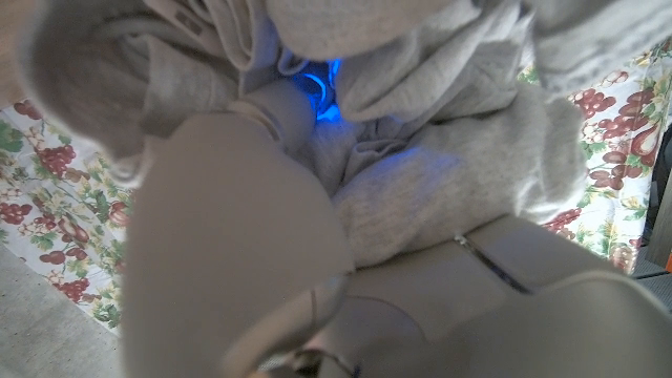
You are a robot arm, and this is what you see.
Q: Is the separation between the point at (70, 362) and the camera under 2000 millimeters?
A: Yes
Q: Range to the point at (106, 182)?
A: Approximately 606 millimeters
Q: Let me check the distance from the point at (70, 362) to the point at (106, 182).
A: Approximately 590 millimeters
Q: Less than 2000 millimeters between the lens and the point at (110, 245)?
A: Yes
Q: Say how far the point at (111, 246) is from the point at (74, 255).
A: Approximately 171 millimeters
